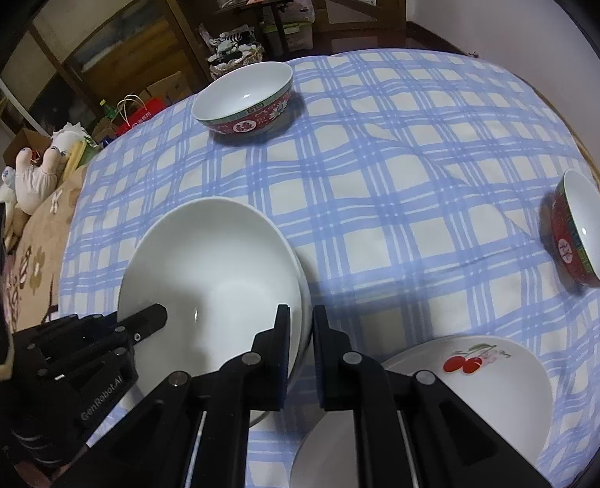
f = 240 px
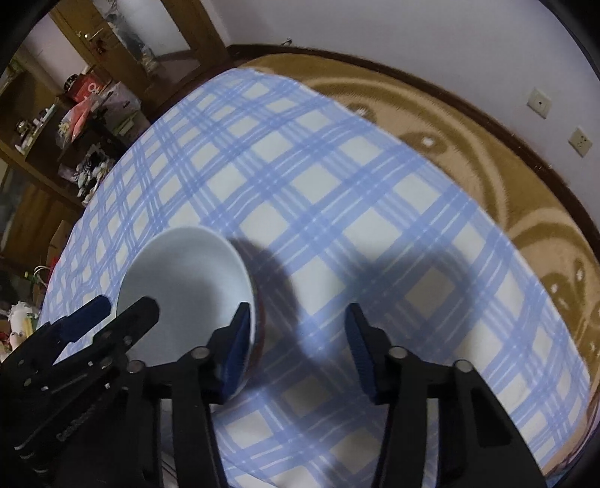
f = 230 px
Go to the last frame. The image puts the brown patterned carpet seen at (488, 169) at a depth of 152 millimetres.
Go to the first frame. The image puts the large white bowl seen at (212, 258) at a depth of 165 millimetres.
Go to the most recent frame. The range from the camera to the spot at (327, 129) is 188 millimetres.
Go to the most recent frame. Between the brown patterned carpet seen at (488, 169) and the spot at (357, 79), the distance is 181 millimetres.
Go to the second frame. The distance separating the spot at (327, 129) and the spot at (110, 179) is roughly 351 millimetres.
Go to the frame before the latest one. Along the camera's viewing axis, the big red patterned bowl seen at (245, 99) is 250 millimetres out.
